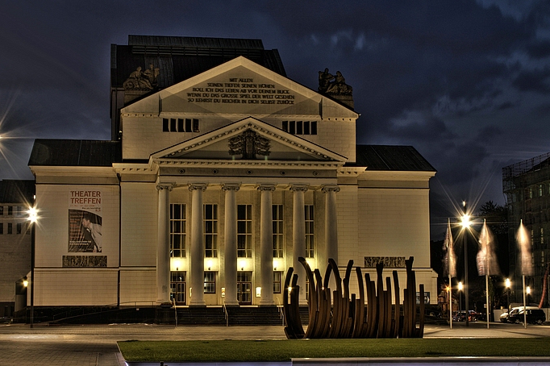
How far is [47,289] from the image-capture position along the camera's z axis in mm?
67980

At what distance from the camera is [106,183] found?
69.8m

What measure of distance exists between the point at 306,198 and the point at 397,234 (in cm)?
937

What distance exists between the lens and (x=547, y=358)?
26.1m

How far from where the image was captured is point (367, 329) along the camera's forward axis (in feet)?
128

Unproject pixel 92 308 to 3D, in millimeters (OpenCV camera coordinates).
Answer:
(-15369, 10550, 66482)

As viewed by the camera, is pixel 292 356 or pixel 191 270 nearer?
pixel 292 356

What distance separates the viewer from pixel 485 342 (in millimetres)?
35684

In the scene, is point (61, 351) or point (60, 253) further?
point (60, 253)

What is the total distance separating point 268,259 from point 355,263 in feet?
30.1

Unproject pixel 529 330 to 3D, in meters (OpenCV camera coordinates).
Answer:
(16.45, 9.57, 51.64)

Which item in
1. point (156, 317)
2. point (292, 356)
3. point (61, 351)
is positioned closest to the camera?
point (292, 356)

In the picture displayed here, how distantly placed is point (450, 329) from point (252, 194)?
76.8 feet

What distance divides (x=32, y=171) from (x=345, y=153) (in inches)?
1097

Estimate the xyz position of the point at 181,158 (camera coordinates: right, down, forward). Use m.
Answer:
(-7.78, -2.04, 65.77)

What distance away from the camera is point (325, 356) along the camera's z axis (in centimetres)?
2714

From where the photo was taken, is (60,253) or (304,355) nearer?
(304,355)

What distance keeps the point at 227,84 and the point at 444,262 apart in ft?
84.2

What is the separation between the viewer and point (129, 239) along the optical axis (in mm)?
68939

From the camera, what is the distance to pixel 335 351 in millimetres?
28988

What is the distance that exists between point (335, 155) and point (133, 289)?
821 inches

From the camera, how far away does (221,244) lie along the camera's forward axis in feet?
230

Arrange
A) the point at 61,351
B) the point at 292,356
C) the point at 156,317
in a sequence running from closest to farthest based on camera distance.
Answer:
the point at 292,356 → the point at 61,351 → the point at 156,317
